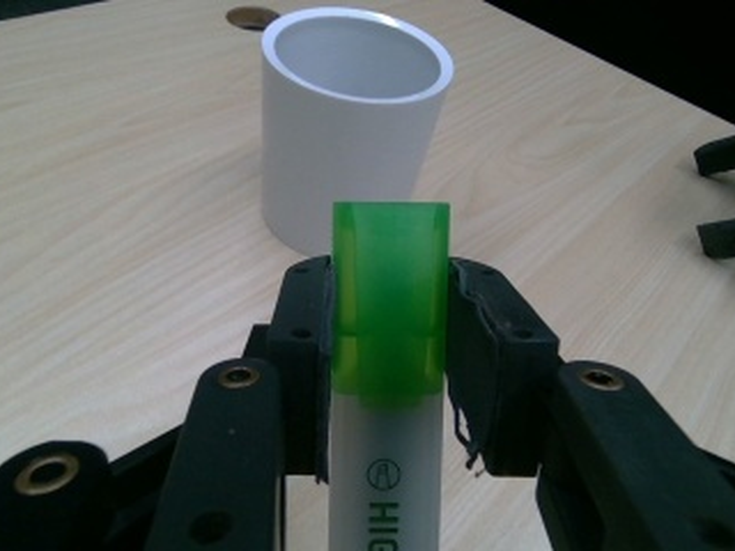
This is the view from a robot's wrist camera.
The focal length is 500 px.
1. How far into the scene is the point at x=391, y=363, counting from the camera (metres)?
0.095 m
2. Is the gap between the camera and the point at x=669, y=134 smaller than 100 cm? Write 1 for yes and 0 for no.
1
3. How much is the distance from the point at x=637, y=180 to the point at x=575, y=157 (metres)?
0.047 m
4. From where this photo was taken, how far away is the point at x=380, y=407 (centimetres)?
9.5 cm
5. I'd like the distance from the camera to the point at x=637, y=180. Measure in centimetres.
37.1 cm
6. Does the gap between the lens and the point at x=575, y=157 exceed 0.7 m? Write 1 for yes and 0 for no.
0
